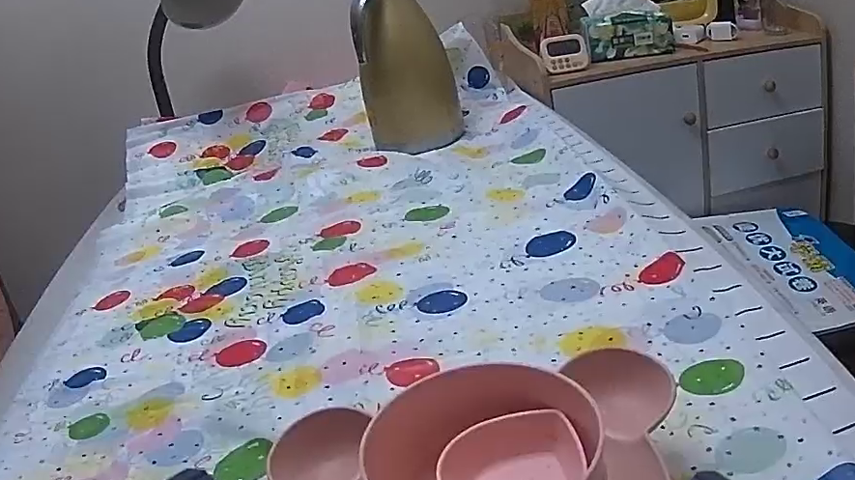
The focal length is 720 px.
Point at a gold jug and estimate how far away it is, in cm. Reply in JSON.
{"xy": [407, 68], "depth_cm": 98.1}
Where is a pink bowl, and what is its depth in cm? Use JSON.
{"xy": [412, 454], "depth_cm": 35.1}
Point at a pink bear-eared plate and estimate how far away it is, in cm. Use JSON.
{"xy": [315, 454], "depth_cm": 42.5}
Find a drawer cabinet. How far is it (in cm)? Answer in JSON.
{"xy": [721, 116], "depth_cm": 124.1}
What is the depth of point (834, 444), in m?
0.402
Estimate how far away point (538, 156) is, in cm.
91.9
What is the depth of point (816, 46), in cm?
121.4
